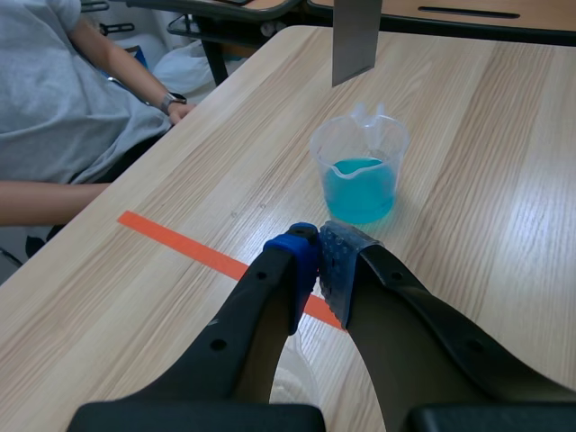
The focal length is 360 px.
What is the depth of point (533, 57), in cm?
52.7
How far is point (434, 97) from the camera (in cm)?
50.2
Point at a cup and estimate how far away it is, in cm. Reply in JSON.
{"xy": [358, 148], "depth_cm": 39.3}
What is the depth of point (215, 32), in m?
1.155
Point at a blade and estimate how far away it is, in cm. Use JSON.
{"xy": [356, 17], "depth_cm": 26.1}
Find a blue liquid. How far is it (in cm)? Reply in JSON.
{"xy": [361, 198], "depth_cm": 34.0}
